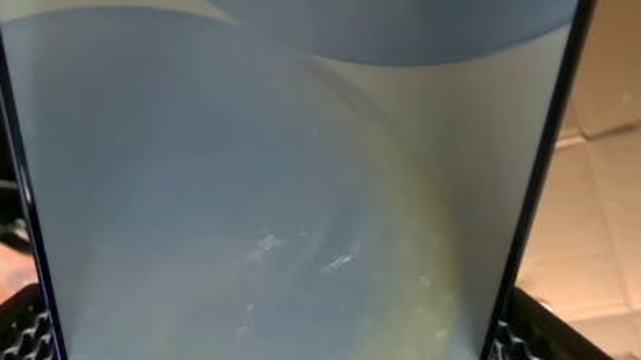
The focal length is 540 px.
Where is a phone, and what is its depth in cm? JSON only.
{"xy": [285, 35], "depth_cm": 6.8}
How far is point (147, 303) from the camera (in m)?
0.086
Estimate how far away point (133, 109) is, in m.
0.072
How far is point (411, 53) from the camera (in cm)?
6.8
